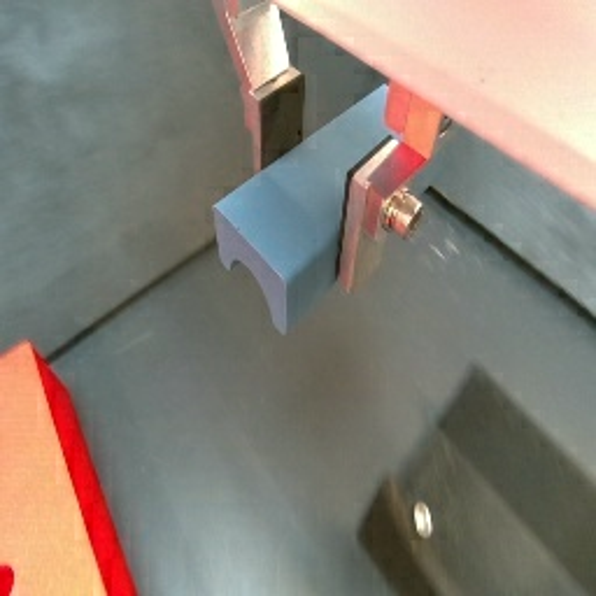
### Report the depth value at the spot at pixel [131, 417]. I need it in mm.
252 millimeters

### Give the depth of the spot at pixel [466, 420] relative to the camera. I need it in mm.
231 millimeters

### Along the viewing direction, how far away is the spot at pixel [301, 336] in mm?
283 millimeters

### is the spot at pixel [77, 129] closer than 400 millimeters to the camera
yes

